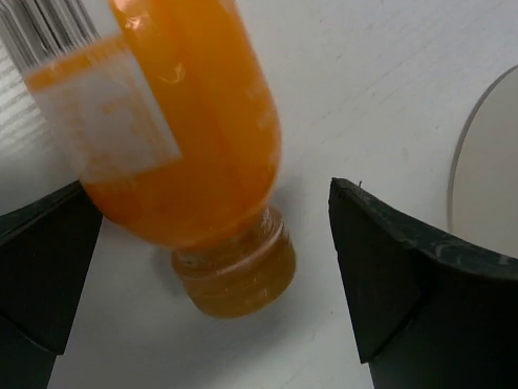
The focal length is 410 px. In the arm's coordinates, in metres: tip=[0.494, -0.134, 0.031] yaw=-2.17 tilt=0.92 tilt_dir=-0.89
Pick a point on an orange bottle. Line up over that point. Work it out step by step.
Orange bottle: at (111, 8)
Spot straight below the gripper: (213, 187)
Gap right in the picture: about -0.039 m
Gap up in the picture: about 0.046 m
Picture right, in the arm's axes = (cos(yaw), sin(yaw)) = (cos(-2.17), sin(-2.17)) = (-0.564, -0.826)
Picture up, in the arm's axes = (-sin(yaw), cos(yaw)) = (0.826, -0.564)
Move = gap right * picture right + gap up * picture up = -0.039 * (-0.564, -0.826) + 0.046 * (0.826, -0.564) = (0.060, 0.006) m
Goal = tip + move = (0.494, -0.134) + (0.060, 0.006) = (0.554, -0.128) m
Distance to move = sqrt(0.060^2 + 0.006^2) = 0.060 m
Lined up before moving (within 0.02 m)? 0.060 >= 0.02, so no
